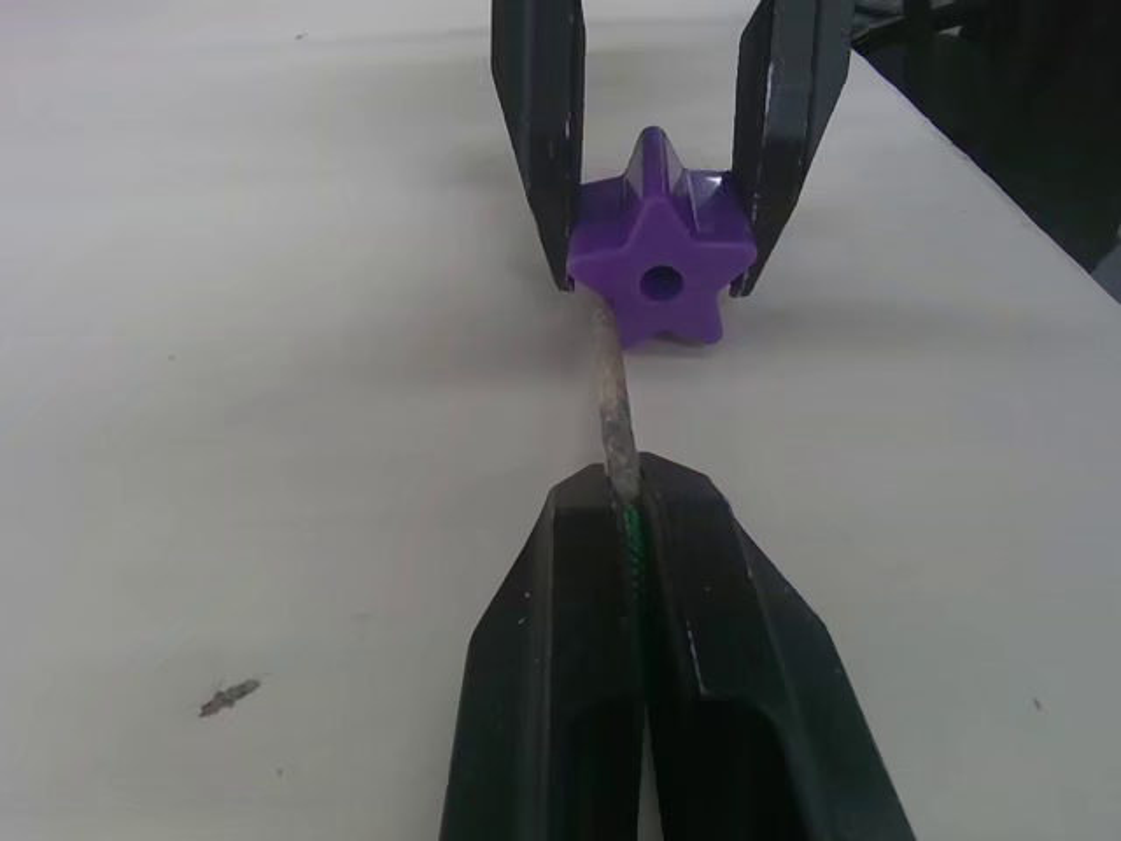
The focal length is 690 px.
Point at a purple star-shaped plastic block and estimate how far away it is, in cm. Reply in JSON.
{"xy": [662, 240], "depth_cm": 11.4}
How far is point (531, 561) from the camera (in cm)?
7.3
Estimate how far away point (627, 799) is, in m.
0.06
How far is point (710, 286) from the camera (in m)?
0.12
